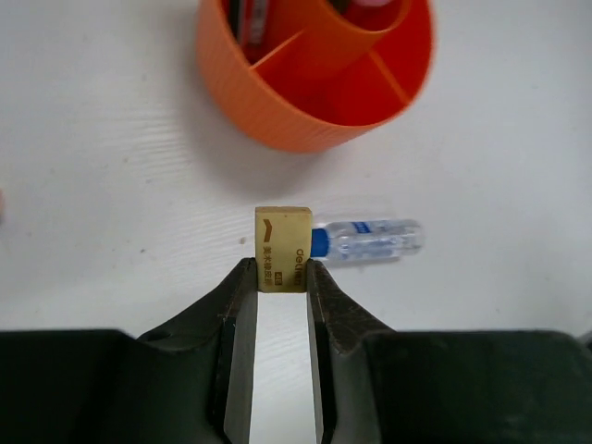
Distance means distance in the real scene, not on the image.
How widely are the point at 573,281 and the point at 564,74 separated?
259 mm

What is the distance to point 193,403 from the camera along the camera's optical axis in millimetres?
60

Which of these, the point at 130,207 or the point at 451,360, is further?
the point at 130,207

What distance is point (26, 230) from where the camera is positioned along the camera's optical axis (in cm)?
21.9

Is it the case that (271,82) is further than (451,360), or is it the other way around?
(271,82)

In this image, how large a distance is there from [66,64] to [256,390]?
0.26 m

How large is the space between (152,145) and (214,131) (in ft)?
0.15

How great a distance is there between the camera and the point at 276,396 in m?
0.28

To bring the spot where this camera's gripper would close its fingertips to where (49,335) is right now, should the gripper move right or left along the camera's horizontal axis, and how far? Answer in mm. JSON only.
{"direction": "left", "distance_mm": 18}

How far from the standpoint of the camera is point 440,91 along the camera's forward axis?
0.36m

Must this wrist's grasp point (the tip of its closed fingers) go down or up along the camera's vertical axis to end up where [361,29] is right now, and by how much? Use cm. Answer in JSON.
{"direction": "up", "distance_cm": 12.3}

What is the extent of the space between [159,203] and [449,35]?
1.102ft

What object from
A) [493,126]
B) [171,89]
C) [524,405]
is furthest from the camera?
[493,126]

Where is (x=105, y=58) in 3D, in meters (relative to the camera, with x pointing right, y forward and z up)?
(-0.130, 0.242, 0.114)

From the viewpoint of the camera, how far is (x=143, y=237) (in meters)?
0.25

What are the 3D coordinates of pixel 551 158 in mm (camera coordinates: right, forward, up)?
(305, 432, 83)

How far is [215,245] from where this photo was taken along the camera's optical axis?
0.27 meters

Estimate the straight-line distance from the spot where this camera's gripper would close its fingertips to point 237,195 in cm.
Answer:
13.7

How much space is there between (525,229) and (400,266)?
18.2 centimetres

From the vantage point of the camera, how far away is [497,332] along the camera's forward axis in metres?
0.03

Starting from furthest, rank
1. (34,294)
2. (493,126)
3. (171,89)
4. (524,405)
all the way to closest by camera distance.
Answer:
(493,126)
(171,89)
(34,294)
(524,405)

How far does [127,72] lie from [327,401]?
10.20 inches

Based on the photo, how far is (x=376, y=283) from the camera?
32.0 centimetres

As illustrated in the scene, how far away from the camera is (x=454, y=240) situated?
0.36 meters

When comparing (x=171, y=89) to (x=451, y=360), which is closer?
(x=451, y=360)

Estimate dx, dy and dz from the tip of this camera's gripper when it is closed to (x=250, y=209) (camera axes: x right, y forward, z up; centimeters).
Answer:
(-3.1, 12.8, 3.0)

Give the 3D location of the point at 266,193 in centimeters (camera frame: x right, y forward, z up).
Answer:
(-2.5, 28.3, 2.6)
